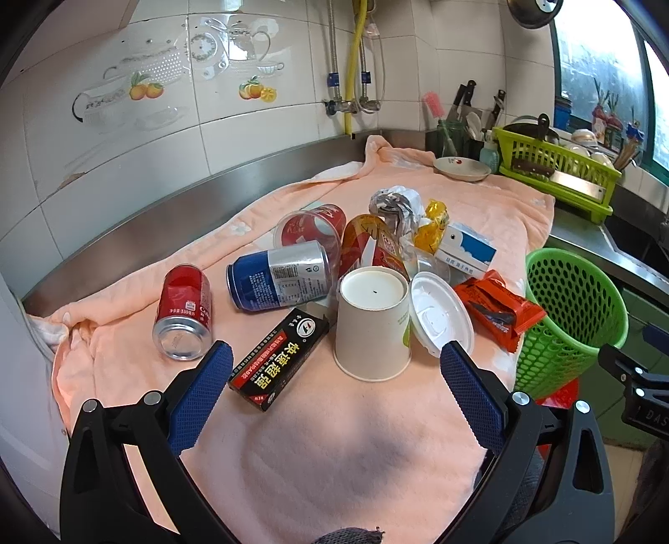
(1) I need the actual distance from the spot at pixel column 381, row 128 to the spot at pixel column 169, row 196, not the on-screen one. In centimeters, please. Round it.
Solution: I'd say 74 centimeters.
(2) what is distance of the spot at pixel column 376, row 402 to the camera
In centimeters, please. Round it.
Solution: About 20 centimeters from the camera.
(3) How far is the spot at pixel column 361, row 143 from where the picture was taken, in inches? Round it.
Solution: Its depth is about 29 inches.
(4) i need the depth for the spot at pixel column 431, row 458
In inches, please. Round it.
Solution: The spot at pixel column 431, row 458 sits about 6 inches away.
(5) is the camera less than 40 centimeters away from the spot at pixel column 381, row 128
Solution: no
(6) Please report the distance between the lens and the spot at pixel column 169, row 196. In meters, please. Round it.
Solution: Its depth is about 0.36 meters.
